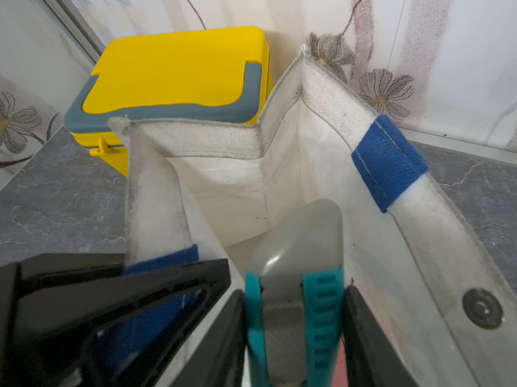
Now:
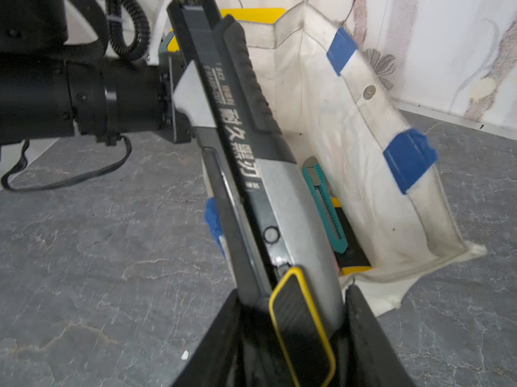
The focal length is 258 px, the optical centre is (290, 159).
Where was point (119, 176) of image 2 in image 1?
hidden
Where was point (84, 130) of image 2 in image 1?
moved
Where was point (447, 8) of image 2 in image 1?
[494, 12]
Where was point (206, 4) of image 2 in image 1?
moved
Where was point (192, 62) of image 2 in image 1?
moved
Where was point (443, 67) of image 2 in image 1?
[481, 90]
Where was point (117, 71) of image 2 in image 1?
moved
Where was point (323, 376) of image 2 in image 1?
moved
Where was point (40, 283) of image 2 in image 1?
out of view
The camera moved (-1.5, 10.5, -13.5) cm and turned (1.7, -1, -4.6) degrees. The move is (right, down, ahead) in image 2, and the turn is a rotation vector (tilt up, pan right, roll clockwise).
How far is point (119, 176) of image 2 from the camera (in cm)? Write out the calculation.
Match in image 1: hidden, so can't triangulate
Depth ≈ 48.4 cm
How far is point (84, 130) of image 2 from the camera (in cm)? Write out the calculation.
Match in image 1: it moved, so can't triangulate
Depth ≈ 17.9 cm
